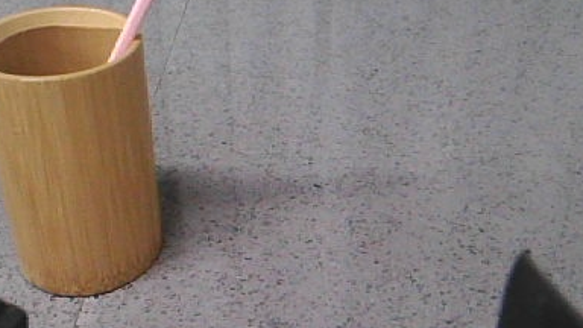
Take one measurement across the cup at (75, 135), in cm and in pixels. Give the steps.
Real size ~ 15.0 cm
Edges: (43, 8), (114, 287)
Size in the image = sqrt((114 - 43)**2 + (287 - 8)**2) = 288 px
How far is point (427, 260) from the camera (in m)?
0.410
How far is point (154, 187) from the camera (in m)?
0.396
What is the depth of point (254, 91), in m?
0.573
